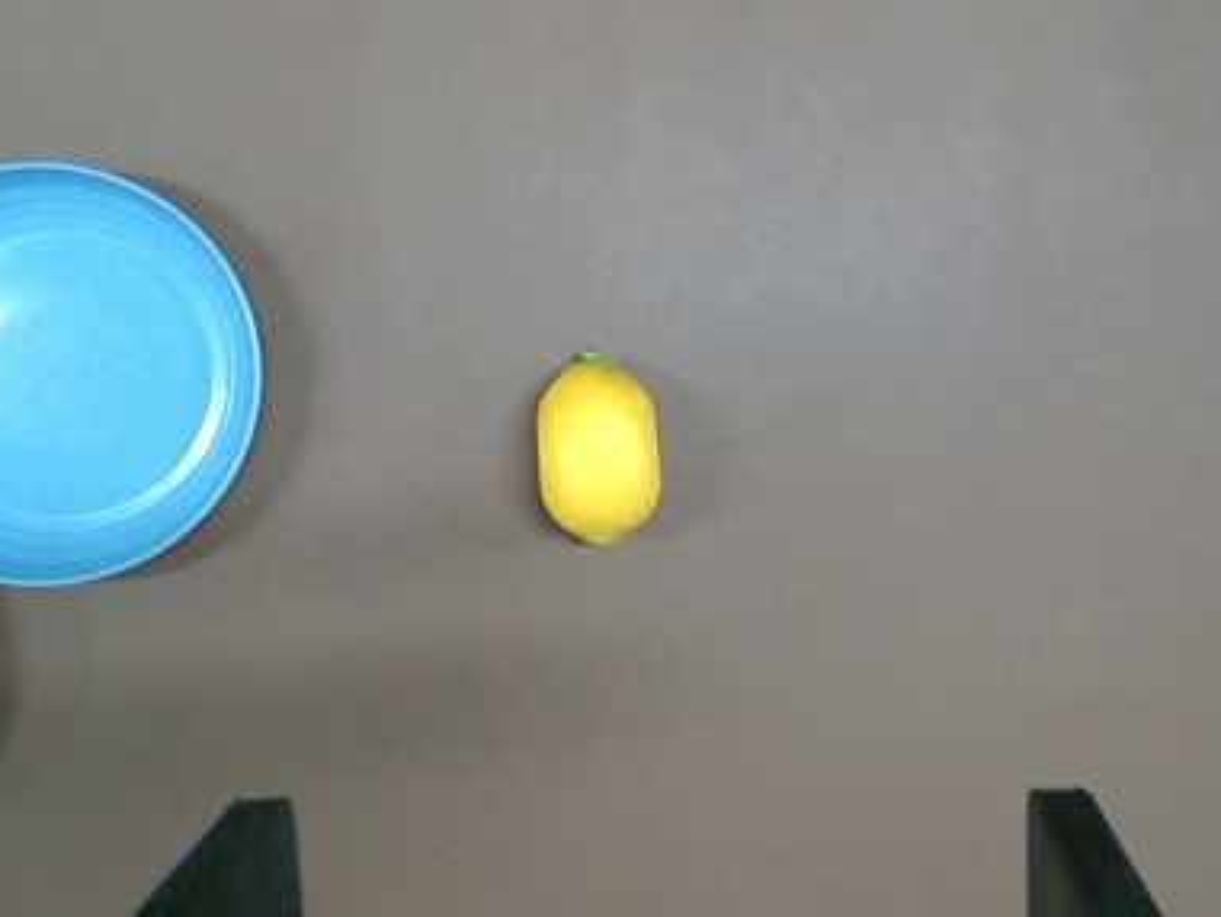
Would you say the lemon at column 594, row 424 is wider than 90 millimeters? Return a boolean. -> false
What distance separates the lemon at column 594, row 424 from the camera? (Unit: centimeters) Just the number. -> 57.7
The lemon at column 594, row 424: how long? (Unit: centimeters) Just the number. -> 9.0
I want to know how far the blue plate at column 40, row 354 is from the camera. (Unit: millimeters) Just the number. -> 588
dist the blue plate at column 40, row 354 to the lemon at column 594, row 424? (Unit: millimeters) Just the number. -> 269
